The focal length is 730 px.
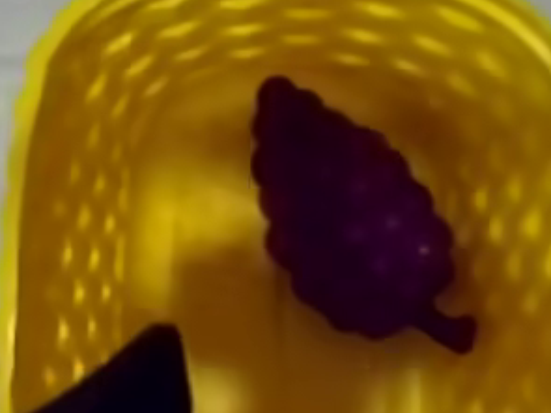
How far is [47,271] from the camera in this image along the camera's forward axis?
218 mm

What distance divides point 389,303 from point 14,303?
0.14 metres

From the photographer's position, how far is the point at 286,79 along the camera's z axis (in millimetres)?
274

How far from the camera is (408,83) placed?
25.6 centimetres

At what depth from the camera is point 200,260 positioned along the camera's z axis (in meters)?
0.30

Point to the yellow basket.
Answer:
(71, 73)

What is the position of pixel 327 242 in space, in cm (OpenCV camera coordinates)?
(1.9, 1.3, 26.2)

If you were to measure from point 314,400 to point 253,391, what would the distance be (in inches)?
1.02

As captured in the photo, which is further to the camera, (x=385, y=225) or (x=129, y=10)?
(x=385, y=225)

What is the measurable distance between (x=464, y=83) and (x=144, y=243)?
0.14 meters

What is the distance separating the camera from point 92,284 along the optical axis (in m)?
0.26

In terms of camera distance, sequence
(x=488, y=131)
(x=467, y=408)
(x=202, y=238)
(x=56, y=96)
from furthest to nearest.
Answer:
(x=202, y=238) → (x=467, y=408) → (x=488, y=131) → (x=56, y=96)

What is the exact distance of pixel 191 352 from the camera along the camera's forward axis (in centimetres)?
29.8

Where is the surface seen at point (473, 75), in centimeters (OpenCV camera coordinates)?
(6.6, -4.4, 23.4)

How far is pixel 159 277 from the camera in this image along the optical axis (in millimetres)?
298

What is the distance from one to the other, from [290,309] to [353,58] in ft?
0.35

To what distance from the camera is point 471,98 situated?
0.24 metres

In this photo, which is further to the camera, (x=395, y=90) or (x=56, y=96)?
(x=395, y=90)
